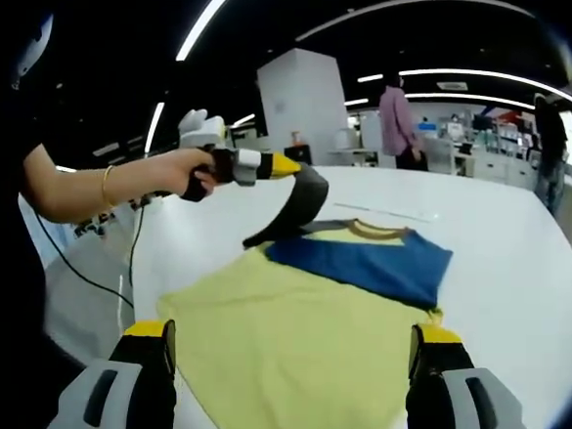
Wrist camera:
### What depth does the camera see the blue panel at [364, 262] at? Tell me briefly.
299 millimetres from the camera.

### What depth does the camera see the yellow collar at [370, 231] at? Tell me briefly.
390 millimetres from the camera.

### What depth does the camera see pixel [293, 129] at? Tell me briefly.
3081 millimetres from the camera.

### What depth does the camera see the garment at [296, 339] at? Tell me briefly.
195 millimetres from the camera.

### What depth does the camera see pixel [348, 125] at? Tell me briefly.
3389 millimetres from the camera.

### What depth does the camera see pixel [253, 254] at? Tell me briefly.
387 millimetres from the camera.

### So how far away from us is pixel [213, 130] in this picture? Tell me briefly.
About 268 millimetres from the camera.

